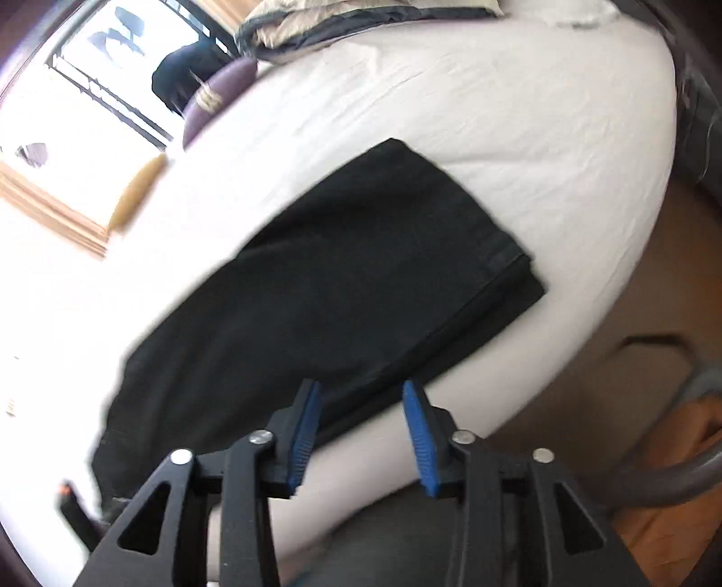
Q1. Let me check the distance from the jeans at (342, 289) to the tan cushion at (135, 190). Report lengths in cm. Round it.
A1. 108 cm

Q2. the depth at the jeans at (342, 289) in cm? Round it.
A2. 20 cm

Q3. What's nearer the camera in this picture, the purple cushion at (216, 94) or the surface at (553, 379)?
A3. the surface at (553, 379)

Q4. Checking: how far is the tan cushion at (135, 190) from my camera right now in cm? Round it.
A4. 72 cm

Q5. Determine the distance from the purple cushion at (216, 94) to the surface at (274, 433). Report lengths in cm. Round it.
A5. 110 cm

